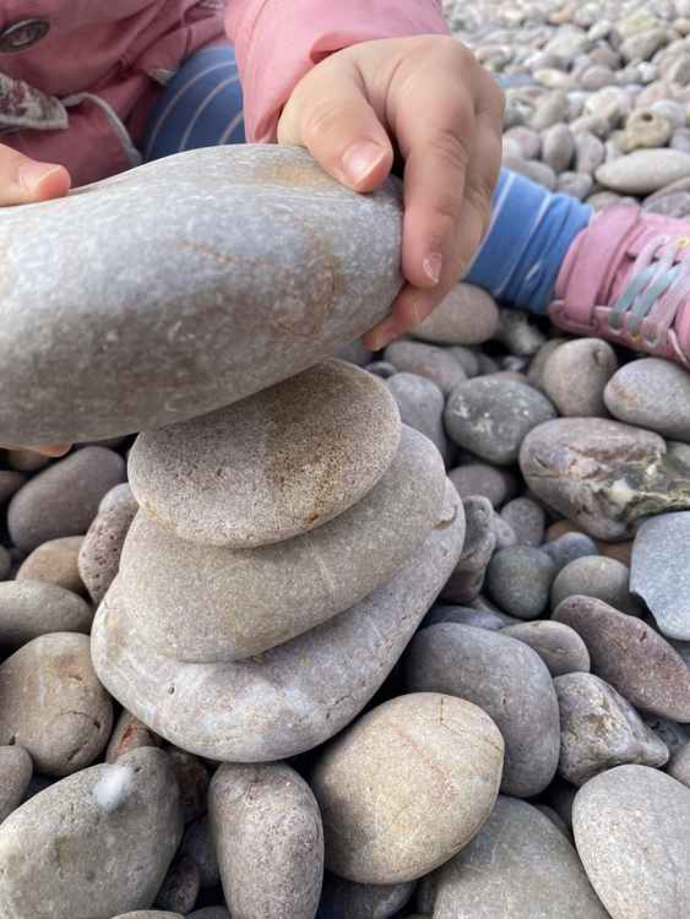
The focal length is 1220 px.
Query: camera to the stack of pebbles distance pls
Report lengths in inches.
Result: Maybe 13.5in.
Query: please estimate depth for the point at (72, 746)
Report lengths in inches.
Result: Close to 13.7in.
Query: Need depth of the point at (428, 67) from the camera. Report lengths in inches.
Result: Close to 13.5in.
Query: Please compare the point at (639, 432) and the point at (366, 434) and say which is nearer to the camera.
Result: The point at (366, 434) is closer.
